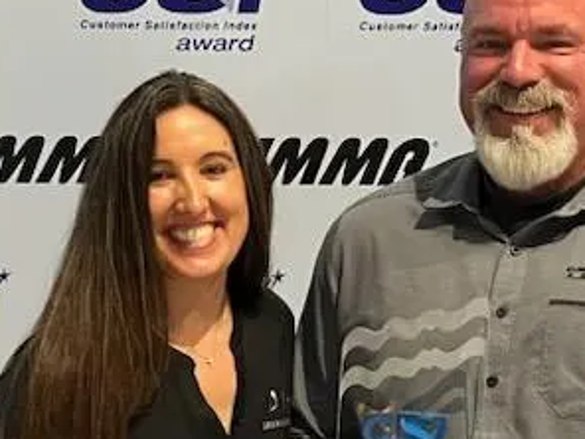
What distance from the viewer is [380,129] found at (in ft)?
6.25

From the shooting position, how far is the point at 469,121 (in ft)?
4.60

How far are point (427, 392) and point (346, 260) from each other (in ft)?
0.75

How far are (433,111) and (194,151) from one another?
627 mm

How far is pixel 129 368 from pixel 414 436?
0.33 metres

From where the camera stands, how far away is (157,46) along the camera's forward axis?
1917 mm

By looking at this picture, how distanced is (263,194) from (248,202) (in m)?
0.03

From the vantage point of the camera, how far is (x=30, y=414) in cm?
131

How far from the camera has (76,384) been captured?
132 centimetres

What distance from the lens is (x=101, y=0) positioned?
191cm

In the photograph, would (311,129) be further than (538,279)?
Yes

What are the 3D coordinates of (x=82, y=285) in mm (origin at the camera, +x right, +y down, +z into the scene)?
(-238, 75, 1363)

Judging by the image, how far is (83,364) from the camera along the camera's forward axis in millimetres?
1323

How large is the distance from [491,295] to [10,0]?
96cm

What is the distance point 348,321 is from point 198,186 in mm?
248

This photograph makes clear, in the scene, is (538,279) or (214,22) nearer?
(538,279)

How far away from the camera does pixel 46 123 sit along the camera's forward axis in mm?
1919

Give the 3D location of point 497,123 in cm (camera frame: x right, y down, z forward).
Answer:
(23, -11, 135)

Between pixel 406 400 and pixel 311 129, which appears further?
pixel 311 129

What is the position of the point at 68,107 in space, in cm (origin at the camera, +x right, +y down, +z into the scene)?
(-35, -17, 192)

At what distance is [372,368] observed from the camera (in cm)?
139
